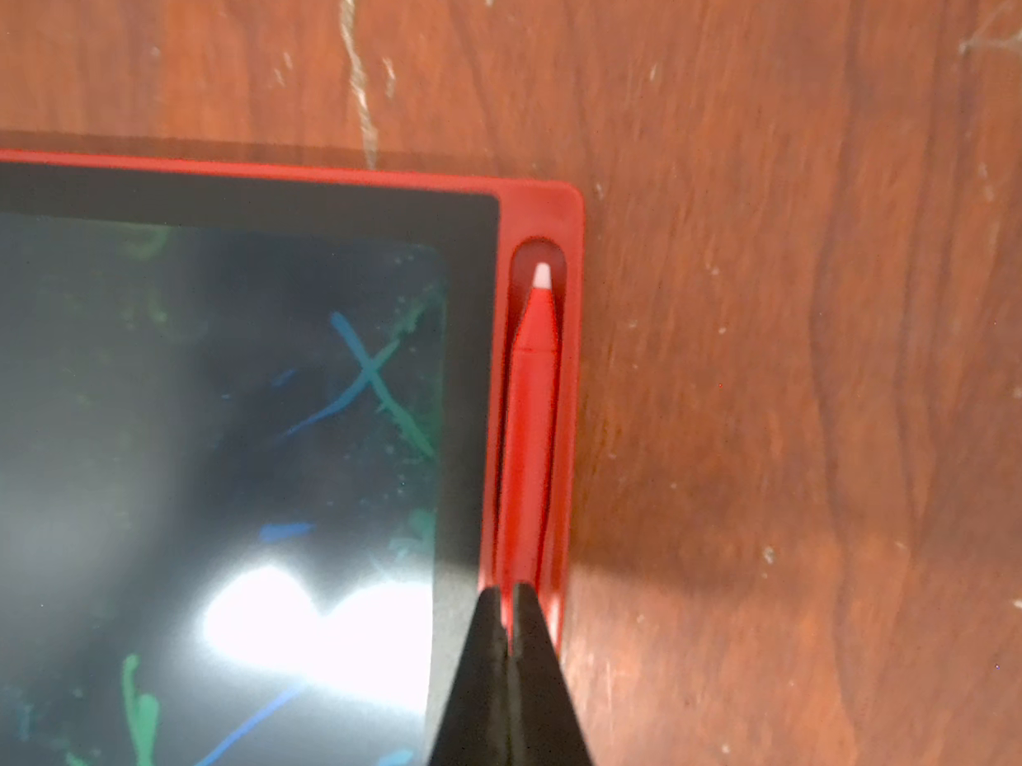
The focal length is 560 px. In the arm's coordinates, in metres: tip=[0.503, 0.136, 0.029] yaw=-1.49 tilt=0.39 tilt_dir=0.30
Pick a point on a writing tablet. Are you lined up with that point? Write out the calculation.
Writing tablet: pixel (122, 393)
Where the gripper would land: (523, 594)
Gap right in the picture ≈ -0.082 m
Gap up in the picture ≈ 0.032 m
Picture right, in the arm's axes = (cos(yaw), sin(yaw)) = (cos(-1.49), sin(-1.49)) = (0.081, -0.997)
Picture up, in the arm's axes = (-sin(yaw), cos(yaw)) = (0.997, 0.081)
Move = gap right · picture right + gap up · picture up = -0.082 · (0.081, -0.997) + 0.032 · (0.997, 0.081) = (0.025, 0.084) m
Goal = tip + move = (0.503, 0.136) + (0.025, 0.084) = (0.528, 0.220) m
Distance to move = √(0.025² + 0.084²) = 0.088 m
Lined up (within 0.02 m)? 0.088 ≥ 0.02, so no
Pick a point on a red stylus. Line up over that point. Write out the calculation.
Red stylus: pixel (534, 352)
Where the gripper would land: (523, 594)
Gap right in the picture ≈ 0.001 m
Gap up in the picture ≈ 0.042 m
Picture right, in the arm's axes = (cos(yaw), sin(yaw)) = (cos(-1.49), sin(-1.49)) = (0.081, -0.997)
Picture up, in the arm's axes = (-sin(yaw), cos(yaw)) = (0.997, 0.081)
Move = gap right · picture right + gap up · picture up = 0.001 · (0.081, -0.997) + 0.042 · (0.997, 0.081) = (0.042, 0.002) m
Goal = tip + move = (0.503, 0.136) + (0.042, 0.002) = (0.545, 0.138) m
Distance to move = √(0.042² + 0.002²) = 0.042 m
Lined up before moving (within 0.02 m)? 0.042 ≥ 0.02, so no
